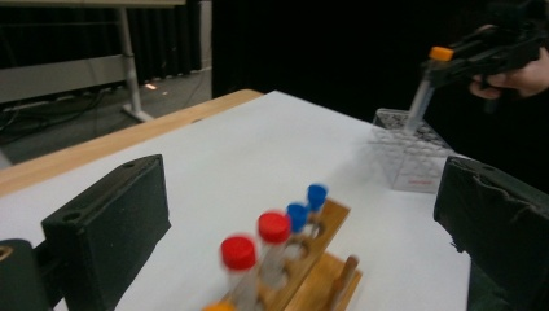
Does reaching the red cap at [273, 222] with the camera take a longer move than reaching the orange-capped tube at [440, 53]?
no

If this photo were flipped vertically, top to bottom, would the orange-capped tube be on the left or right side of the red cap at [273, 222]?
right

In this photo, which edge of the red cap at [273, 222] faces toward the orange-capped tube: left or right?
right

